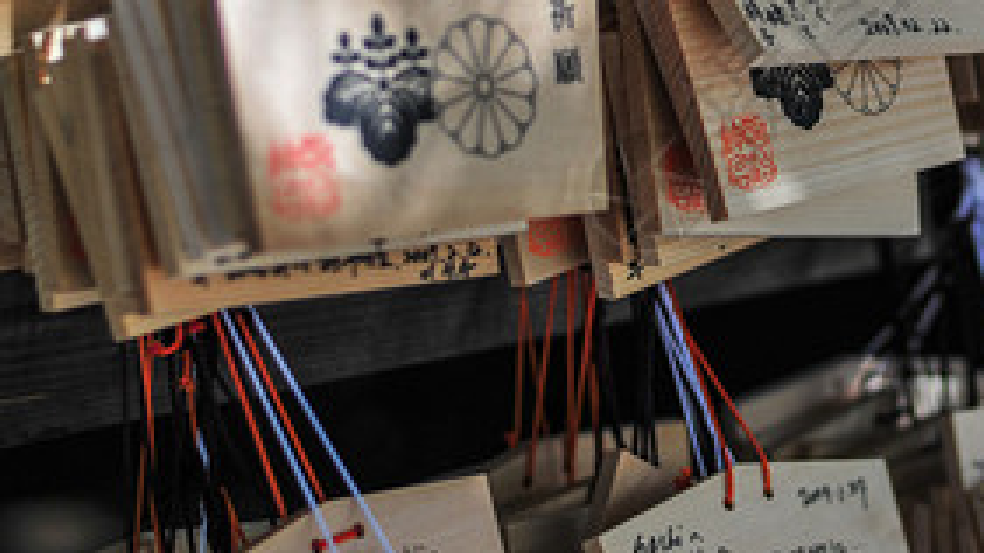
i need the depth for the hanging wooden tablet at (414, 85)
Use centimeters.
90.4cm
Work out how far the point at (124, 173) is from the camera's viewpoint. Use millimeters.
904mm
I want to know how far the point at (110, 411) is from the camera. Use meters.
1.049m
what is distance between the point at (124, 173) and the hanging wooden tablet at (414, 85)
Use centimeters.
10.1cm
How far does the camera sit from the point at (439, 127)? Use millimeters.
907mm
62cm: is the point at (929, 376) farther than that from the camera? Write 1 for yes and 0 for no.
1
